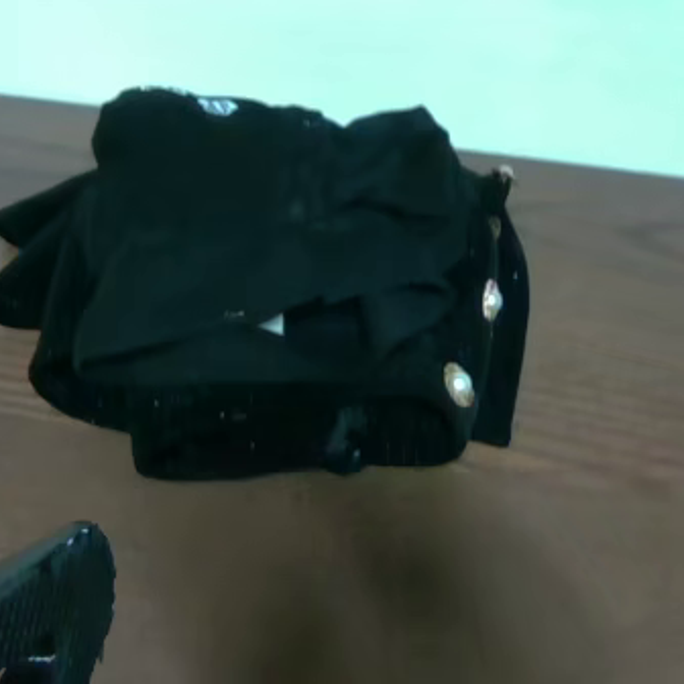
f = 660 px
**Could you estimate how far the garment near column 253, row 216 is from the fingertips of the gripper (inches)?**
11.9 in

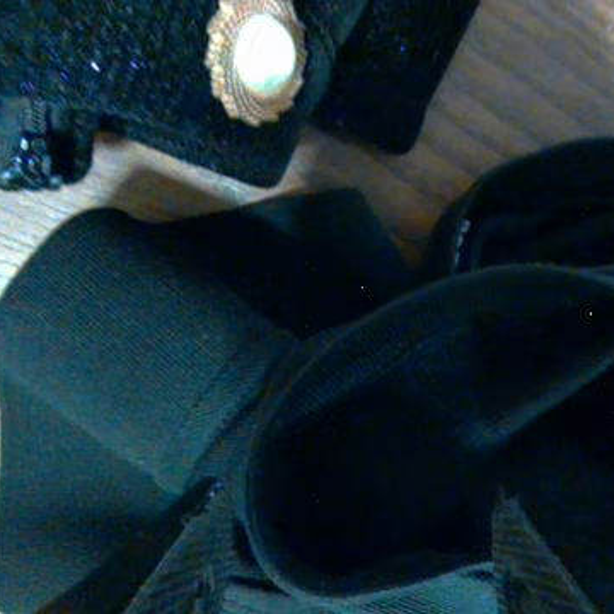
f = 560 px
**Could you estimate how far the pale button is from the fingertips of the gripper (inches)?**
3.2 in

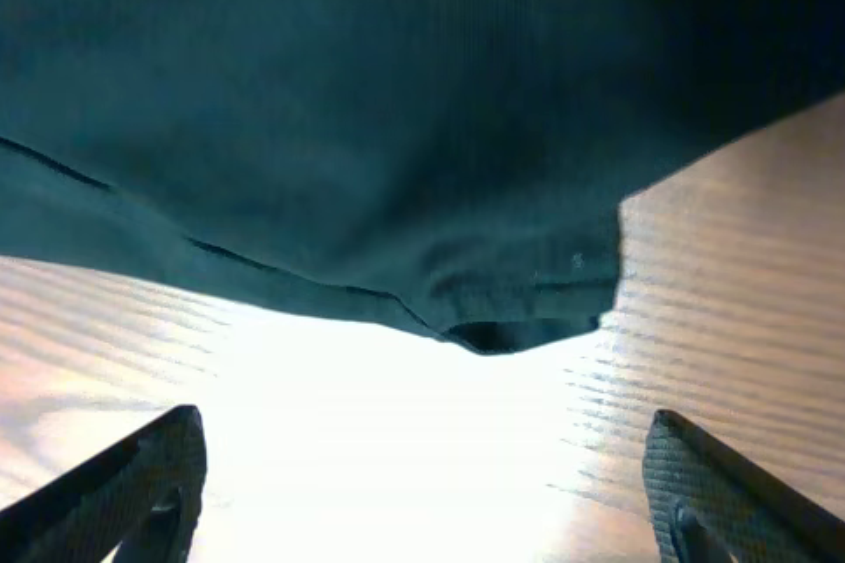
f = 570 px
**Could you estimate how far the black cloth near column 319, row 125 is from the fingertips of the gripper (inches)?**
3.2 in

